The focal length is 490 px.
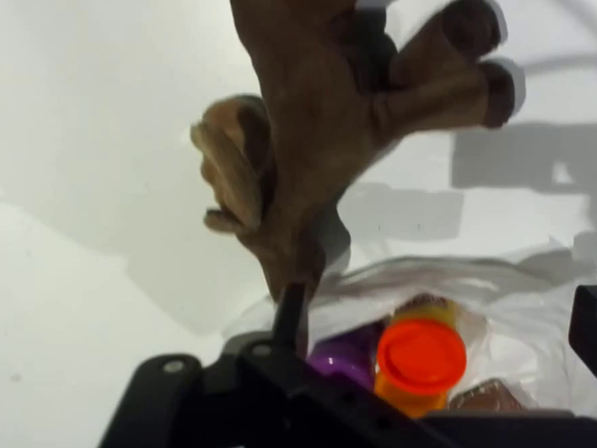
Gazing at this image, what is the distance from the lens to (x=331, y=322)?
0.303 metres

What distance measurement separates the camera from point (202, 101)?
309 mm

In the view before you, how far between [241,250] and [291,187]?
0.103 meters

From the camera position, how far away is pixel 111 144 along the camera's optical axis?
0.339 meters

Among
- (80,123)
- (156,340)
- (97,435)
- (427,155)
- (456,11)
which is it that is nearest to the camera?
(456,11)

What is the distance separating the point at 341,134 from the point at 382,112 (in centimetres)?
2.3

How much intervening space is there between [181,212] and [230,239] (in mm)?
37

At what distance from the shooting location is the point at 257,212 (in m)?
0.266

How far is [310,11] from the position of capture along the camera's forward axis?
0.717ft

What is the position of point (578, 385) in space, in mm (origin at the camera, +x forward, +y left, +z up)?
(276, -166, -96)

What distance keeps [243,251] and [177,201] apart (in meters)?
0.055

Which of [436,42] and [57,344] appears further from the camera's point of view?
[57,344]

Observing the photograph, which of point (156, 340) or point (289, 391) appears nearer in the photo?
point (289, 391)

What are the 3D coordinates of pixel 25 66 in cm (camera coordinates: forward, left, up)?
(33.2, 17.1, 9.9)

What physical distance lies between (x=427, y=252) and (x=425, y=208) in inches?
1.20

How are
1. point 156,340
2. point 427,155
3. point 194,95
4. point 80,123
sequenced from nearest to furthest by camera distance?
point 427,155, point 194,95, point 80,123, point 156,340

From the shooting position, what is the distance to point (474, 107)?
23.3 centimetres

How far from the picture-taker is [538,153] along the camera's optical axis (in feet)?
0.871

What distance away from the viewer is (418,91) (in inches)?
9.23

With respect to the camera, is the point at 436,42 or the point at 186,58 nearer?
the point at 436,42

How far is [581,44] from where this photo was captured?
238 millimetres

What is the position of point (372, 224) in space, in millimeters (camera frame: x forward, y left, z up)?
(313, -48, 0)

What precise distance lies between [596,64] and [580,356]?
0.549 feet
